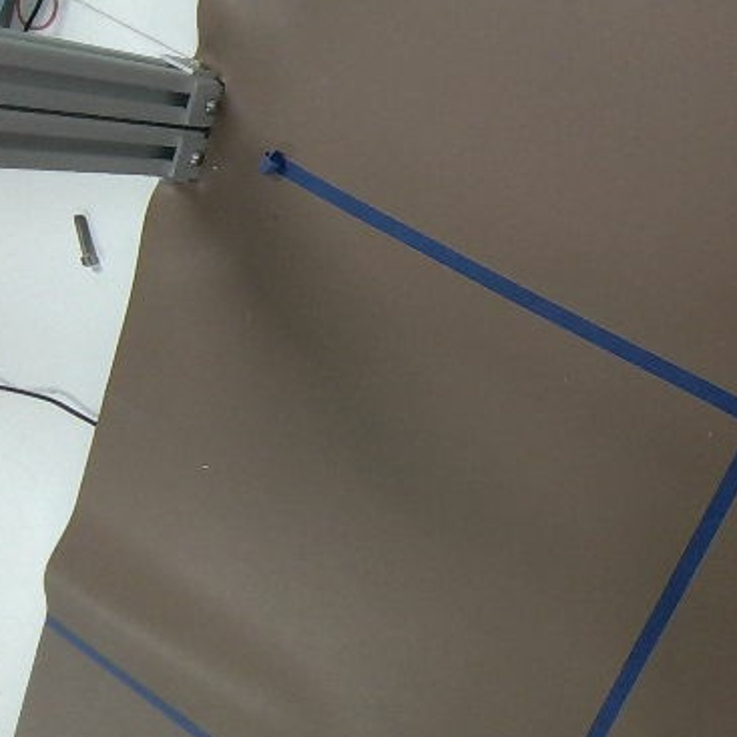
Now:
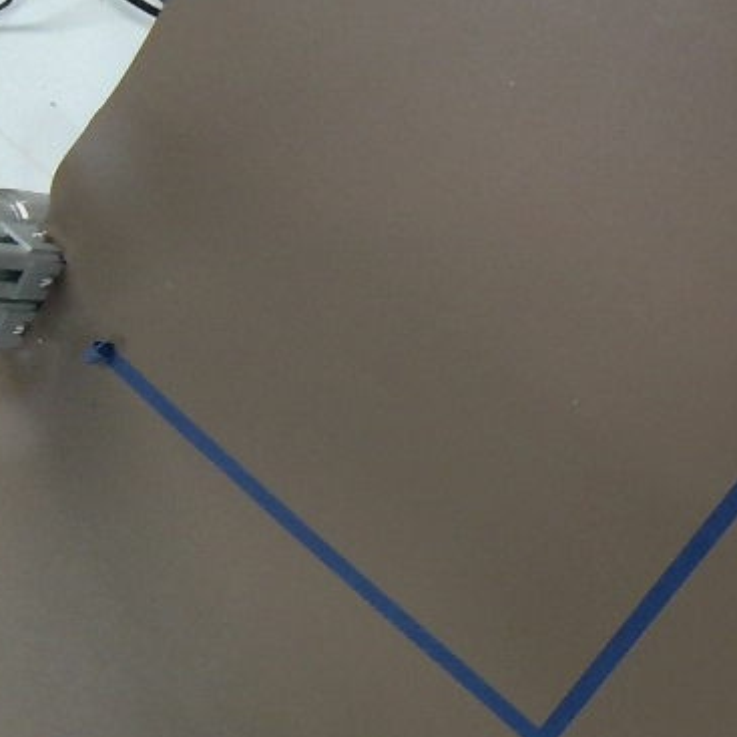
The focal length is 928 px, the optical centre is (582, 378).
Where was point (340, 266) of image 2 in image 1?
[478, 7]
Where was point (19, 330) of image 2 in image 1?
[195, 159]
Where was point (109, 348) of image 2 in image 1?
[279, 156]
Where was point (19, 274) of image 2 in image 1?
[186, 98]
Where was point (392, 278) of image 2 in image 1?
[530, 2]
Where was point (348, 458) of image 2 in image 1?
[521, 193]
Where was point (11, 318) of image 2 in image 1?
[186, 146]
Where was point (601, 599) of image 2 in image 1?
out of view
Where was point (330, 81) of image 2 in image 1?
out of view
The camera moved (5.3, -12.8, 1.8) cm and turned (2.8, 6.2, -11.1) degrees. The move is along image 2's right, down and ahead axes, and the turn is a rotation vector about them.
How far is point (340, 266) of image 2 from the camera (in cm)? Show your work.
Match in image 1: (478, 7)
Lens distortion: small
Corrected for the turn = (478, 7) rotated by (-2.8, -6.2, 11.1) degrees = (448, 31)
Shift in y = 31 - 266 = -235 px
Pixels from centre = 31 - 378 = -347 px
Depth = (focal length × move down - pixels from centre × move ahead) / shift = (928 × (-12.8) - (-347) × 1.8) / (-235) = (-11878.4 - (-624.6)) / (-235) = -11253.8 / (-235) = 47.9 cm
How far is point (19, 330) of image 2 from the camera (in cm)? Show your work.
Match in image 1: (195, 159)
Lens distortion: small
Corrected for the turn = (195, 159) rotated by (-2.8, -6.2, 11.1) degrees = (126, 114)
Shift in y = 114 - 330 = -216 px
Pixels from centre = 114 - 378 = -264 px
Depth = (focal length × move down - pixels from centre × move ahead) / shift = (928 × (-12.8) - (-264) × 1.8) / (-216) = (-11878.4 - (-475.2)) / (-216) = -11403.2 / (-216) = 52.8 cm
